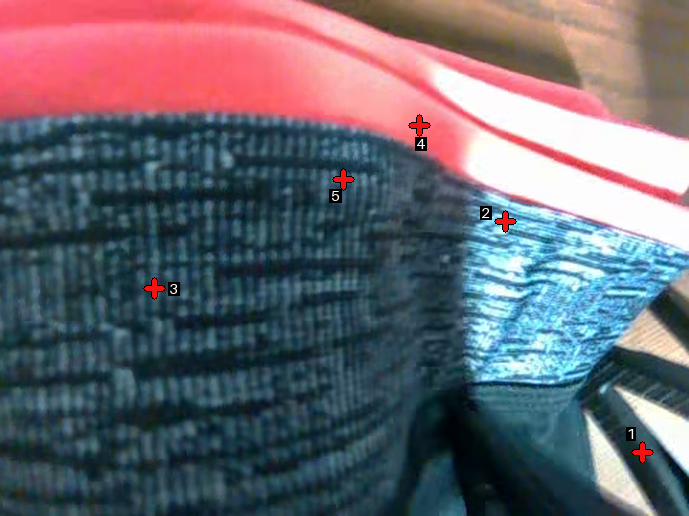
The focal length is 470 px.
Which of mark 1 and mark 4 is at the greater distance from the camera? Mark 1.
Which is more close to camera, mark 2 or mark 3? Mark 3.
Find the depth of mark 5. Approx. 6.5 cm.
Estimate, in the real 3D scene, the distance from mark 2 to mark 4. Approx. 2.5 cm.
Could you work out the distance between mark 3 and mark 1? Approx. 14.3 cm.
